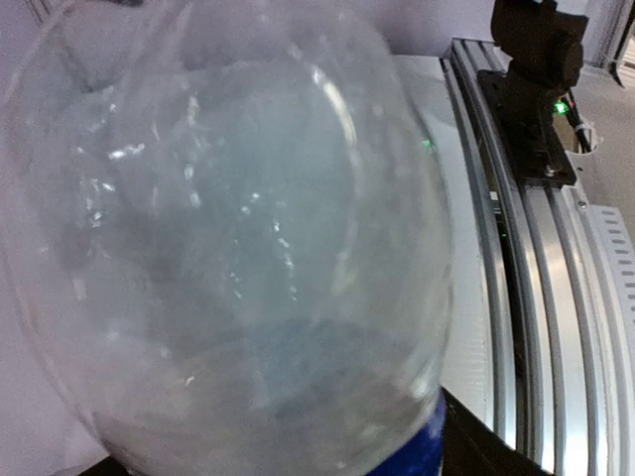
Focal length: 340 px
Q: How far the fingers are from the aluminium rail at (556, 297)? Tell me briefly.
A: 21.7 centimeters from the fingertips.
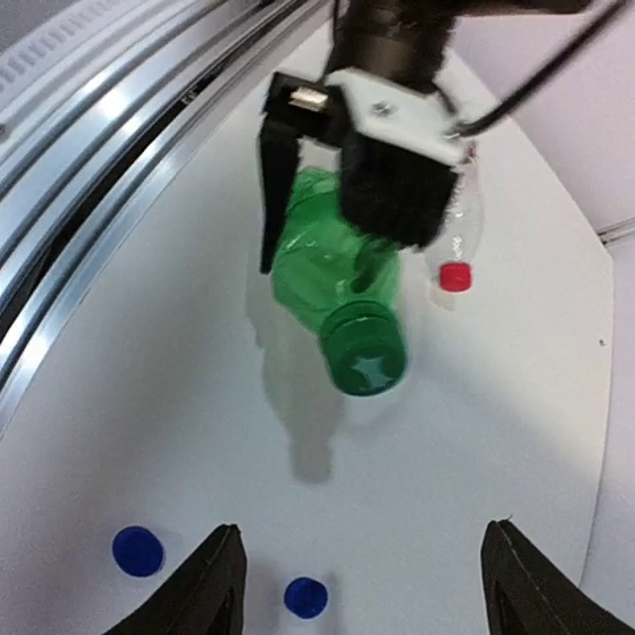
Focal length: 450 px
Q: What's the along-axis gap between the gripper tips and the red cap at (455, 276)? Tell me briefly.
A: 31.6 centimeters more.
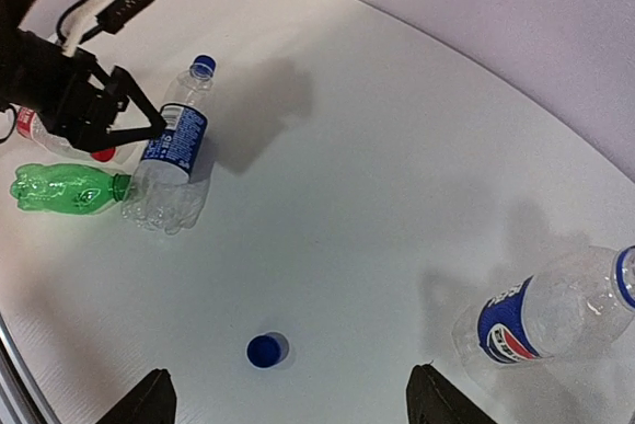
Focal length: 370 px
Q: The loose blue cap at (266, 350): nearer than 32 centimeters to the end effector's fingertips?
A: Yes.
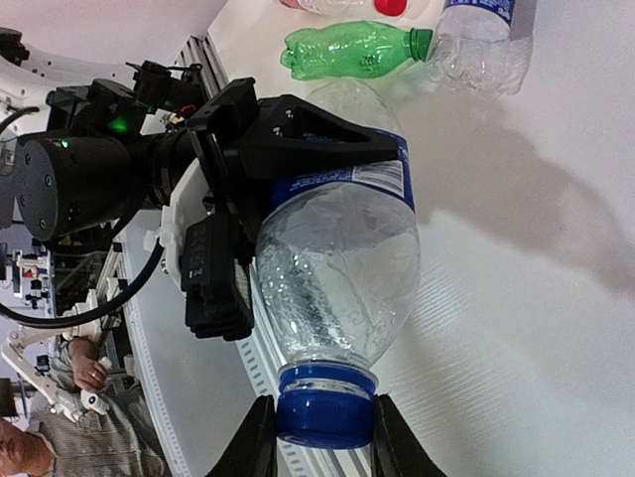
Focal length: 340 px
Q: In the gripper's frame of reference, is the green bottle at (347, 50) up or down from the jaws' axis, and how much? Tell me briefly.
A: Nudge it 12.8 centimeters up.
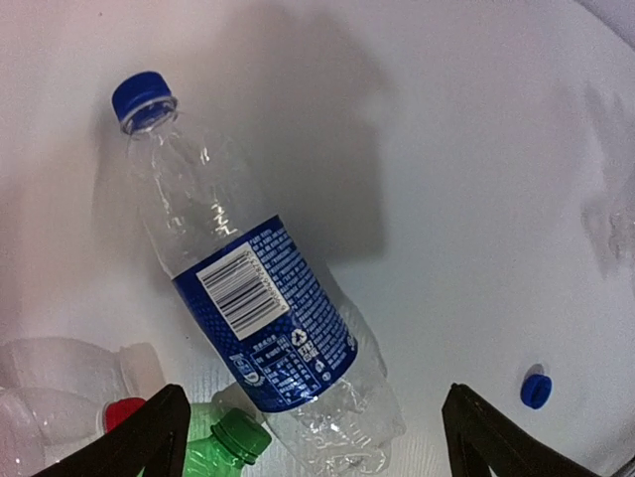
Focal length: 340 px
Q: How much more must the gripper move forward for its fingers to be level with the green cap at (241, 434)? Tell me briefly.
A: Looks like 3.3 centimeters.
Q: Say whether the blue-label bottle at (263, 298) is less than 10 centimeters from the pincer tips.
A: Yes.
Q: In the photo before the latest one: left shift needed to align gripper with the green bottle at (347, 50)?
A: No.
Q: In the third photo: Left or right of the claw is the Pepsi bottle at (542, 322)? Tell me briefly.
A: I'd say right.
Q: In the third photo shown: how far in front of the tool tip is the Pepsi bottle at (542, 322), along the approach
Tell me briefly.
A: 6.5 centimeters.
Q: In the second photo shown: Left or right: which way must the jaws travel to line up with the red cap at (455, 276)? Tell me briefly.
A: From what I can see, right.
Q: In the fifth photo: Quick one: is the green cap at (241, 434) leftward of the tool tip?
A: Yes.
